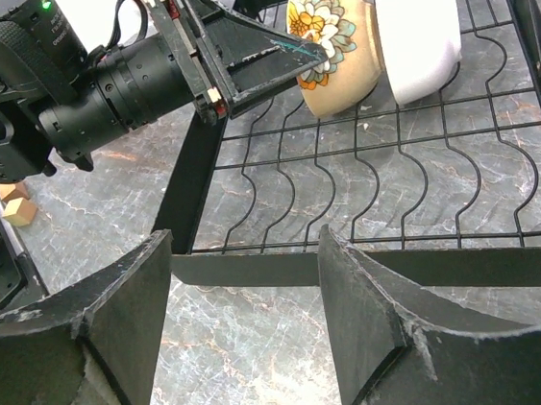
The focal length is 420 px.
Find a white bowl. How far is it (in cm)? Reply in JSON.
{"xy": [416, 5], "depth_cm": 30.3}
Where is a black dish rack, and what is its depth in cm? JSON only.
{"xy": [455, 180], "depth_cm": 32.4}
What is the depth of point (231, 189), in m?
0.416
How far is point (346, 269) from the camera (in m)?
0.105
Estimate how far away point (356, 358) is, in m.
0.096
